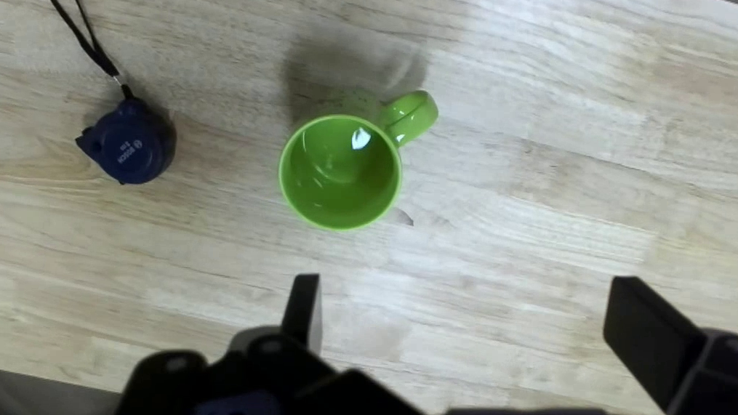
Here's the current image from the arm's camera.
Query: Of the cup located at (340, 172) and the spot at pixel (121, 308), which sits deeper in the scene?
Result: The spot at pixel (121, 308).
